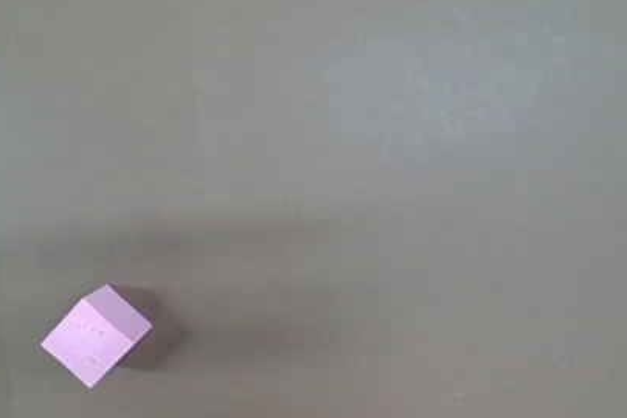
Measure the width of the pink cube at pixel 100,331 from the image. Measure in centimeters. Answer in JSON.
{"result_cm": 8.0}

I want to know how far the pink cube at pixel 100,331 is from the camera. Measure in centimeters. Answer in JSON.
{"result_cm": 53.5}

